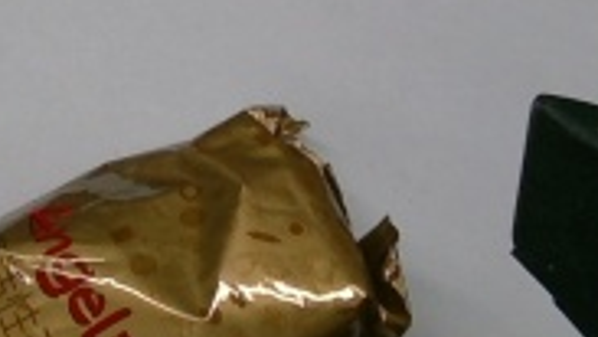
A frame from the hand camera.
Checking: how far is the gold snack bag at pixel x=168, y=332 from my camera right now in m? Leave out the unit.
0.154
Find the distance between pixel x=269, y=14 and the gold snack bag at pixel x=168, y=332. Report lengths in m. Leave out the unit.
0.145
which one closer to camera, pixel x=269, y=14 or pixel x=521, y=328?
pixel x=521, y=328
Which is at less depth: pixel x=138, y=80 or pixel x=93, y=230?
pixel x=93, y=230
